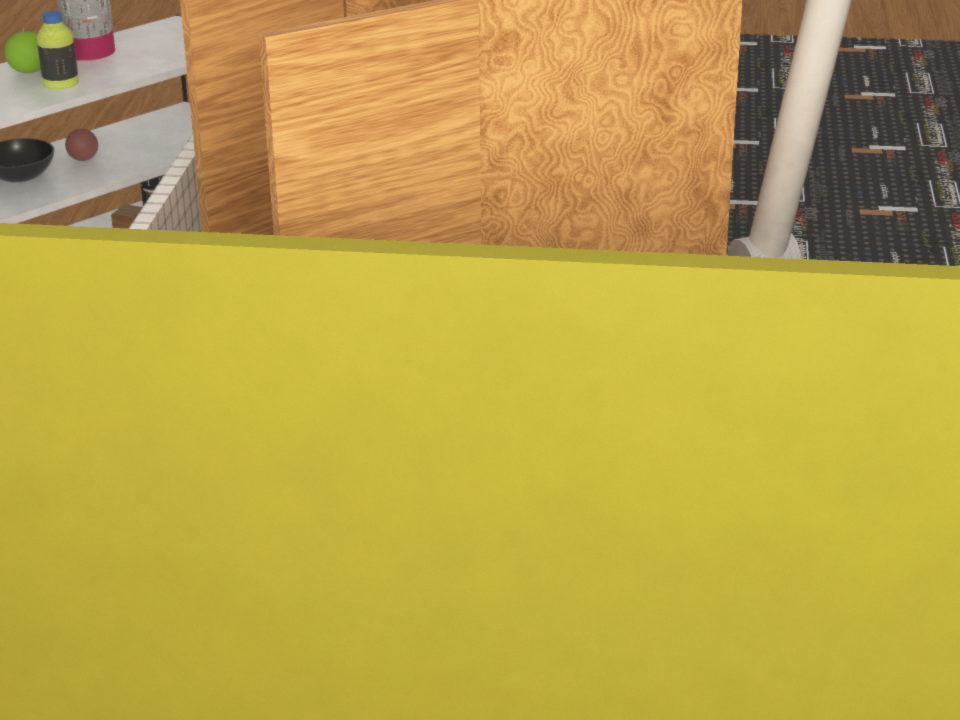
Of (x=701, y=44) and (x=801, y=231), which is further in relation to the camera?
(x=801, y=231)

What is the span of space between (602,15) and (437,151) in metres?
0.192

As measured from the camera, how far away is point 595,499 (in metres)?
1.330

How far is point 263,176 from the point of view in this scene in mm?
1993

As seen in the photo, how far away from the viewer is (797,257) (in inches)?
82.78

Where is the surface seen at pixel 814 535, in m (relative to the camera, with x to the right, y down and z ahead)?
(0.241, 0.127, 1.322)

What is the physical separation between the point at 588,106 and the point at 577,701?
1.830ft

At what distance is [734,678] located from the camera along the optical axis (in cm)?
139.5

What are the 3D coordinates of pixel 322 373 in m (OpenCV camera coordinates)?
(-0.112, 0.010, 1.306)

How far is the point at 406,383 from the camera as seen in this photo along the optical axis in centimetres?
130.1

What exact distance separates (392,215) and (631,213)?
0.251 metres

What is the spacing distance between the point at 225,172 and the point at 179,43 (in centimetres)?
134.2

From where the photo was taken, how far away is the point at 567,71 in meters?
1.652

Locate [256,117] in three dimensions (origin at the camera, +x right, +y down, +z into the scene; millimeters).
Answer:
(-239, -259, 1956)

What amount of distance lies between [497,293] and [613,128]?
48.5 centimetres

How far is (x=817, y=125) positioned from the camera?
1.977m

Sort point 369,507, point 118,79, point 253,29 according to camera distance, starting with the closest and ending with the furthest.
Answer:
point 369,507 → point 253,29 → point 118,79

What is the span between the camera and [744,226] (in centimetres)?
250.1

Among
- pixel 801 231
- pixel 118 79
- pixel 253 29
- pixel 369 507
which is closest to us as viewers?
pixel 369 507

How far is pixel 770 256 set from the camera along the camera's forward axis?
2.088 meters

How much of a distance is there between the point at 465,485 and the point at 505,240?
42.7 cm
